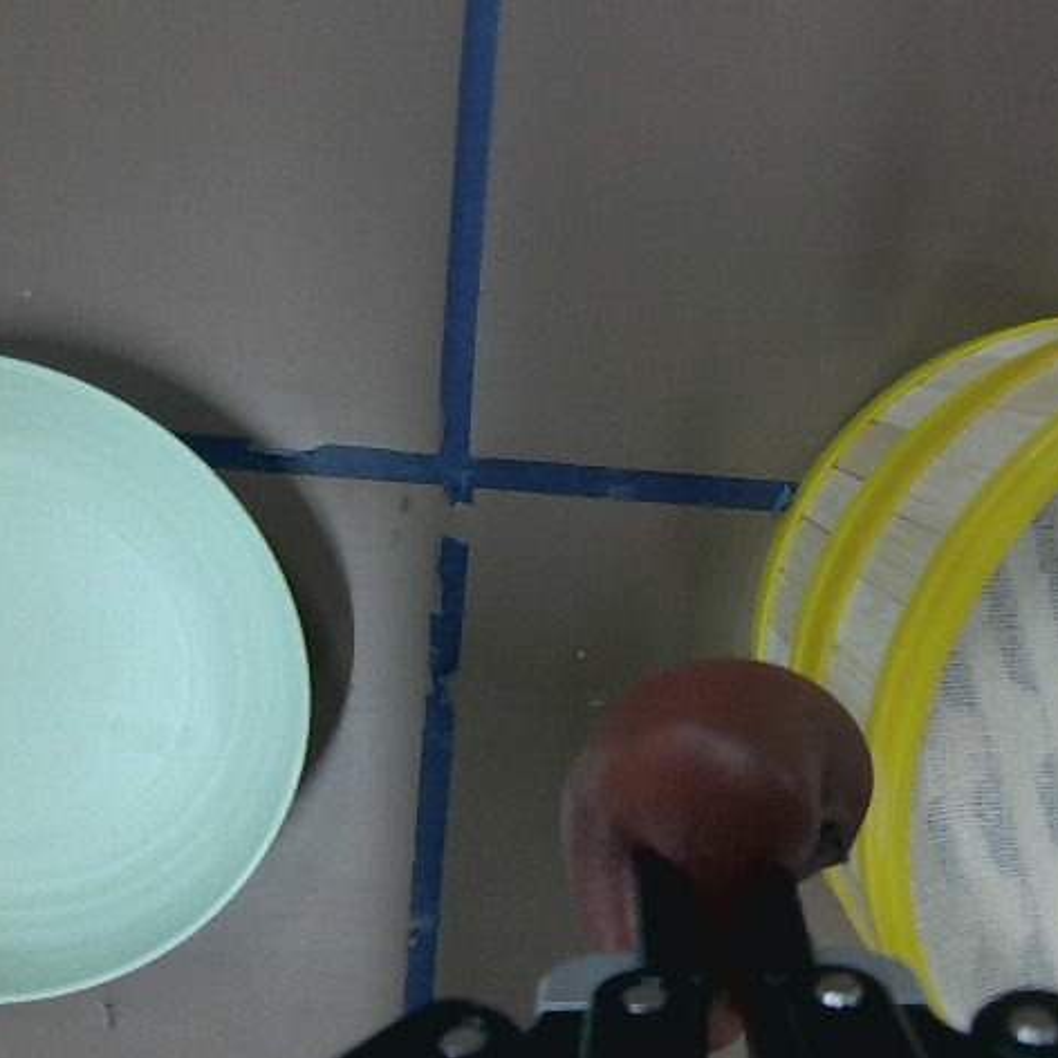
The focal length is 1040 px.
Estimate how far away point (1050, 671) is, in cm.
26.7
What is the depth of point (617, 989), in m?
0.116
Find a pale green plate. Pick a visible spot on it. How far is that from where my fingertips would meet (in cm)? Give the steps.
Where the fingertips would meet: pixel (709, 914), depth: about 16.0 cm
Pale green plate: pixel (108, 673), depth: about 33.0 cm
Forward = object depth - fingertip depth = 33.0 - 16.0 = 17.0 cm
Right of the fingertips: about -17.8 cm
Down from the fingertips: about -1.6 cm
Straight-line distance = sqrt(forward^2 + right^2 + down^2) = sqrt(17.0^2 + (-17.8)^2 + (-1.6)^2) = 24.7 cm
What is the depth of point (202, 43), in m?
0.303
